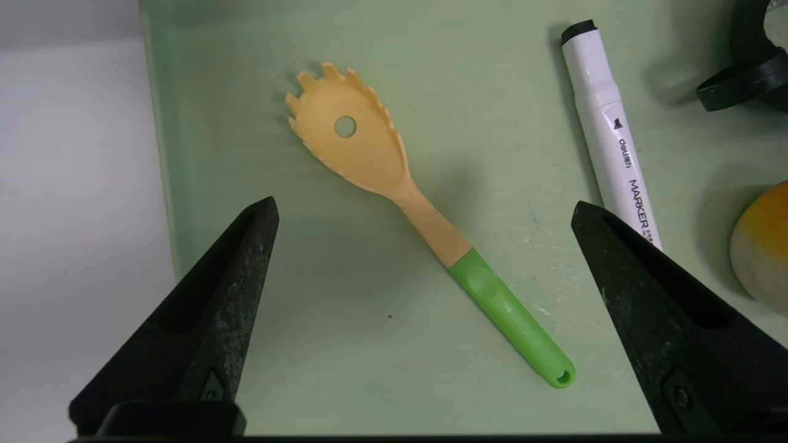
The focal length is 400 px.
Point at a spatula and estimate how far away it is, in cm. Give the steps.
Location: (365, 155)
Endpoints: (303, 71), (548, 383)
Apparent size = sqrt((548 - 303)^2 + (383 - 71)^2) = 397 px
Real size ≈ 17.4 cm
Distance = focal length * real size / apparent size = 400 * 17.4 / 397 = 17.5 cm
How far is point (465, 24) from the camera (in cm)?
17.8
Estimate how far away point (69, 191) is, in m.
0.180
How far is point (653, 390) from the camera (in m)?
0.085
